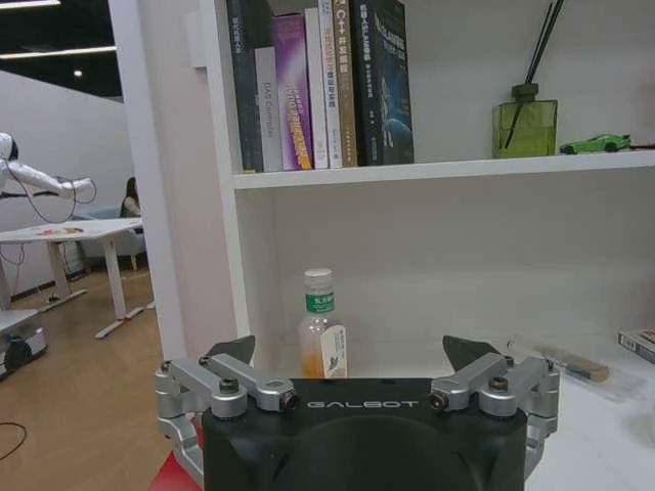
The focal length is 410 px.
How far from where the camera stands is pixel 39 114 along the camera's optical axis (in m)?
3.764

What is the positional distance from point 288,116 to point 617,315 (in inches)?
26.53

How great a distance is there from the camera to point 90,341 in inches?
104.37

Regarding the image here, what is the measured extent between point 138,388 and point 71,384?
1.329ft

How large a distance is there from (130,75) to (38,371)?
2.309m

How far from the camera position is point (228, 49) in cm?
48.8

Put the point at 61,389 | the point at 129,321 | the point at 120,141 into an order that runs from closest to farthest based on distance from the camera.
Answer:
the point at 61,389 < the point at 129,321 < the point at 120,141

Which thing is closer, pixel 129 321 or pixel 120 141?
pixel 129 321

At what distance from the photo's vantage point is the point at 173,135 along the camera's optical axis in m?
0.706

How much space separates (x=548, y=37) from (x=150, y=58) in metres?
0.641

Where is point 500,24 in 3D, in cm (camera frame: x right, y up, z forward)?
(27.0, 36.0, 63.3)

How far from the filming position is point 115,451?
1579mm

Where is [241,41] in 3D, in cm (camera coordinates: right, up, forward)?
(-10.9, 25.9, 49.3)

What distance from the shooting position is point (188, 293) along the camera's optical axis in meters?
0.767

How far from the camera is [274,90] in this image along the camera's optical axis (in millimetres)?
523

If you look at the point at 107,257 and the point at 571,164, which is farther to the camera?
the point at 107,257

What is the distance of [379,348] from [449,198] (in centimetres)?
29.4

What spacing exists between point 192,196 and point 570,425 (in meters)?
0.670

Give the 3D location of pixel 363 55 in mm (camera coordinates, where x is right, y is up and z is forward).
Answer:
(42, 240, 491)

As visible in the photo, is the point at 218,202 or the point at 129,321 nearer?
the point at 218,202

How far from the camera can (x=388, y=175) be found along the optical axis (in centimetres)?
43.6

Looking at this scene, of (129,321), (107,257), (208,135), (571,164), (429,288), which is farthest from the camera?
(129,321)

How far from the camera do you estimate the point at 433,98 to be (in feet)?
2.165
